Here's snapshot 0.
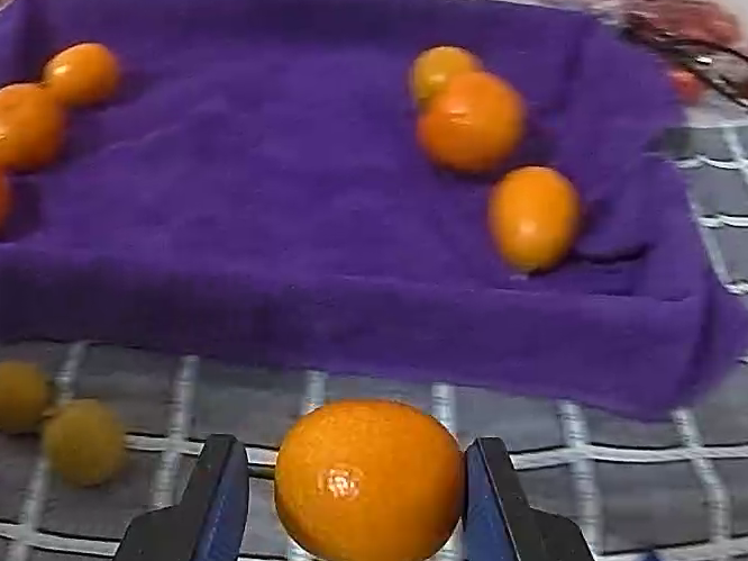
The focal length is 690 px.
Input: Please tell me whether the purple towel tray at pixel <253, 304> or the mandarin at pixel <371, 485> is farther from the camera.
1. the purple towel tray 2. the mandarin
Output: 1
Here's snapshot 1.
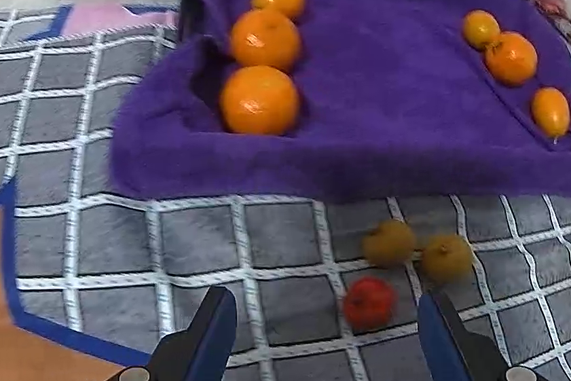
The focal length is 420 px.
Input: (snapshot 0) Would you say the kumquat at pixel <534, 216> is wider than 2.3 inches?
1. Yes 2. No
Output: 2
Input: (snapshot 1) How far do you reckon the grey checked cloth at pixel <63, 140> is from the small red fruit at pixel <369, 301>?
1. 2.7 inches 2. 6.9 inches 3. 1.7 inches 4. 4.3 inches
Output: 2
